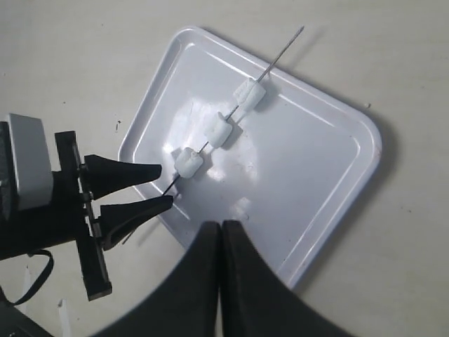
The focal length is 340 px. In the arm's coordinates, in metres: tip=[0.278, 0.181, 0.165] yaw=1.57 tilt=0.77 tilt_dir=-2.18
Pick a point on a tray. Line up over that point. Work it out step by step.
Tray: pixel (298, 157)
Where the gripper would land: (368, 207)
Offset right in the picture ≈ -0.055 m
Offset up in the picture ≈ 0.039 m
Picture right, in the arm's axes = (cos(yaw), sin(yaw)) = (cos(1.57), sin(1.57)) = (0.001, 1.000)
Picture up, in the arm's axes = (-sin(yaw), cos(yaw)) = (-1.000, 0.001)
Move = offset right × picture right + offset up × picture up = -0.055 × (0.001, 1.000) + 0.039 × (-1.000, 0.001) = (-0.039, -0.055) m
Goal = tip + move = (0.278, 0.181) + (-0.039, -0.055) = (0.239, 0.126) m
Length of the move = √((-0.039)² + (-0.055)²) = 0.067 m
Lined up before the move (within 0.02 m)? 0.067 ≥ 0.02, so no
